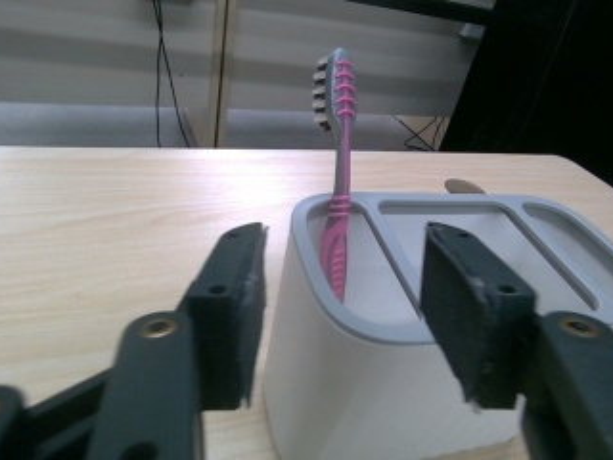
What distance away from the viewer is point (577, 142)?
4.196ft

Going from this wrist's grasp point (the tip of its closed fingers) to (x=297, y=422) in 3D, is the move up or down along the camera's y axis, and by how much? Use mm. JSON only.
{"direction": "down", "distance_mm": 73}

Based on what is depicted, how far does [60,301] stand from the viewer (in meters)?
0.24

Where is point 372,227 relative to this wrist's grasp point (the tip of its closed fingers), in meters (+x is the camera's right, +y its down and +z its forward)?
(0.018, -0.009, 0.057)

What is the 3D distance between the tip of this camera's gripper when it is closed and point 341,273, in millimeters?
55

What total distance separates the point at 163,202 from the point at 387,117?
5.532 feet

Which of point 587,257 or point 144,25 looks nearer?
point 587,257

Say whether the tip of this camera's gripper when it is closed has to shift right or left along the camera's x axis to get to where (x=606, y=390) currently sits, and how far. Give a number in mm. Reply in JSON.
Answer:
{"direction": "right", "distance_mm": 31}

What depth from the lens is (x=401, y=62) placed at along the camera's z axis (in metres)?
1.64

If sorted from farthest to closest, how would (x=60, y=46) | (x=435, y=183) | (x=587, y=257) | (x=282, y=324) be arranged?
(x=60, y=46) → (x=435, y=183) → (x=587, y=257) → (x=282, y=324)

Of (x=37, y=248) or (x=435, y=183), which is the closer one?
(x=37, y=248)

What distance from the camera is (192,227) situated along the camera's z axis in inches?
12.40

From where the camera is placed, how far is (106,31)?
1.17 m

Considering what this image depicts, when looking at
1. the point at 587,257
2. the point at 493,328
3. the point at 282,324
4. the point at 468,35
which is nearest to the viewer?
the point at 493,328

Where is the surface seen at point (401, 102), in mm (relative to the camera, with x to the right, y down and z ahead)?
(404, -544, 1774)

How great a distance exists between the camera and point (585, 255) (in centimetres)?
20.0

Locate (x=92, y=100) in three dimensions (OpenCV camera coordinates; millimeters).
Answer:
(-661, -400, 1277)

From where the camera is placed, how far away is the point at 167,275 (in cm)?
27.2

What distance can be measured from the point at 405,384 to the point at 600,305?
0.08 m

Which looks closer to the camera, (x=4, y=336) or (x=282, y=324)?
(x=282, y=324)

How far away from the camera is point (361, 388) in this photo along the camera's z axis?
143mm

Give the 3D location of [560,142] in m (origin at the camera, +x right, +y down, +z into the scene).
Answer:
(0.810, -0.278, 1.322)

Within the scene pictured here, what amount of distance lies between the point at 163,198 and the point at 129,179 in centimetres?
4.0

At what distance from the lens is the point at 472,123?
1.47 metres

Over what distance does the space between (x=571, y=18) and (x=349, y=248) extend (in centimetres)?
145.6

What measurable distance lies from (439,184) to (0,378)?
0.41 m
